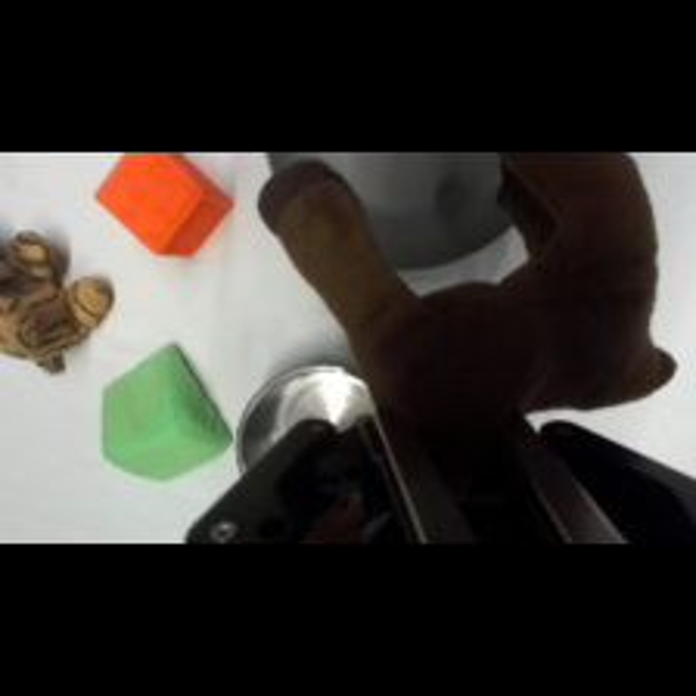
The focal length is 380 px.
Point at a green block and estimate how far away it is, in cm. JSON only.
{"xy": [163, 421], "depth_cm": 27.8}
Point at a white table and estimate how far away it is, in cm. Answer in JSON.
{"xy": [265, 302], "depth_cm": 30.5}
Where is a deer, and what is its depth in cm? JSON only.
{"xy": [483, 327], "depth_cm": 10.9}
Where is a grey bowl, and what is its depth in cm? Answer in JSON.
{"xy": [411, 203], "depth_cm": 27.6}
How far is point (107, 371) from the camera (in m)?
0.326
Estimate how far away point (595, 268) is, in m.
0.112
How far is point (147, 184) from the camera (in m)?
0.244
